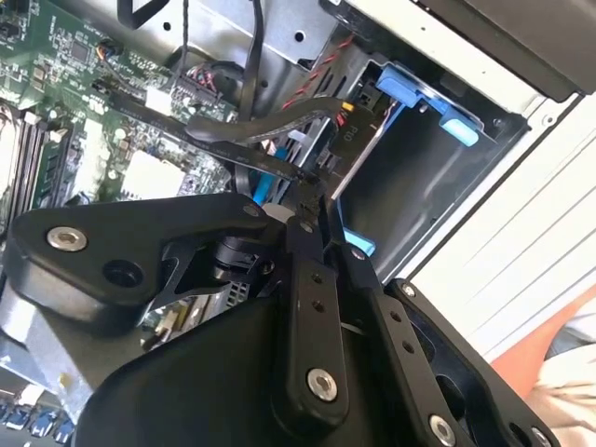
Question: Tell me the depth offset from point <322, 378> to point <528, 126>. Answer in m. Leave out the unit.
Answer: 0.076

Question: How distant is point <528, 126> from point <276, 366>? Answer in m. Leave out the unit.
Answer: 0.135

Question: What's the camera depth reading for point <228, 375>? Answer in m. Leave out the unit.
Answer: 0.066

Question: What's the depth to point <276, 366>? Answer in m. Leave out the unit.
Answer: 0.069

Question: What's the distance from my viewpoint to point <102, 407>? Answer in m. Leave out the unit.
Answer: 0.053

